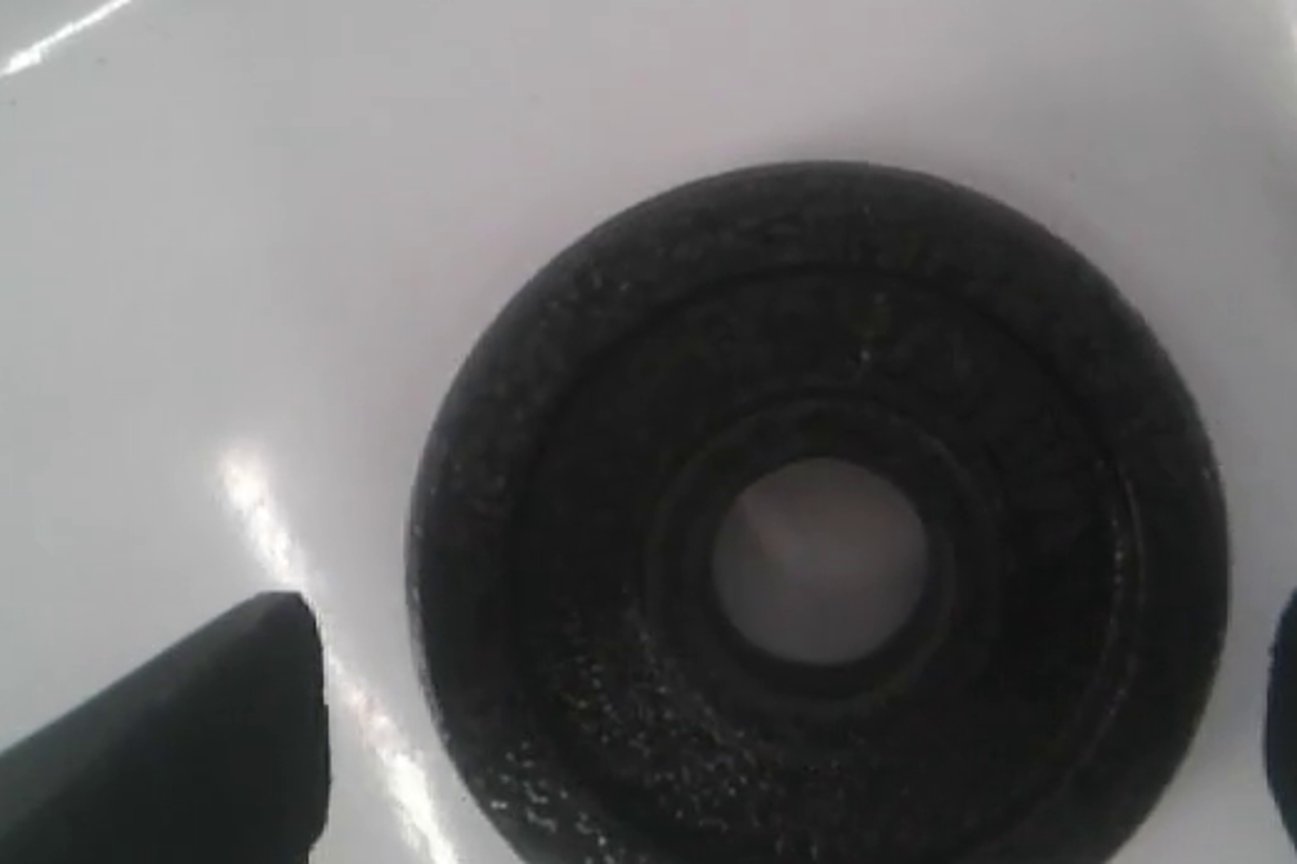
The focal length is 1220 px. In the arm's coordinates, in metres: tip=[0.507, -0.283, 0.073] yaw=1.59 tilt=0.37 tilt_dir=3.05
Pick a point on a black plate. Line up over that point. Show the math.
Black plate: at (820, 568)
Going straight down, the gripper lands at: (788, 615)
Error right in the image ≈ 0.003 m
Error up in the image ≈ 0.006 m
Image right, in the arm's axes = (cos(yaw), sin(yaw)) = (cos(1.59), sin(1.59)) = (-0.019, 1.000)
Image up, in the arm's axes = (-sin(yaw), cos(yaw)) = (-1.000, -0.019)
Move = error right × image right + error up × image up = 0.003 × (-0.019, 1.000) + 0.006 × (-1.000, -0.019) = (-0.006, 0.003) m
New position = tip + move = (0.507, -0.283) + (-0.006, 0.003) = (0.501, -0.280) m
Distance to move = √((-0.006)² + 0.003²) = 0.007 m
Lined up to begin with (within 0.02 m)? 0.007 < 0.02, so yes
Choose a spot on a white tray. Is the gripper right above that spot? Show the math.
White tray: at (491, 108)
Going straight down, the gripper lands at: (788, 615)
Error right in the image ≈ -0.039 m
Error up in the image ≈ 0.065 m
Image right, in the arm's axes = (cos(yaw), sin(yaw)) = (cos(1.59), sin(1.59)) = (-0.019, 1.000)
Image up, in the arm's axes = (-sin(yaw), cos(yaw)) = (-1.000, -0.019)
Move = error right × image right + error up × image up = -0.039 × (-0.019, 1.000) + 0.065 × (-1.000, -0.019) = (-0.064, -0.040) m
New position = tip + move = (0.507, -0.283) + (-0.064, -0.040) = (0.443, -0.323) m
Distance to move = √((-0.064)² + (-0.040)²) = 0.075 m
Lined up (within 0.02 m)? 0.075 ≥ 0.02, so no
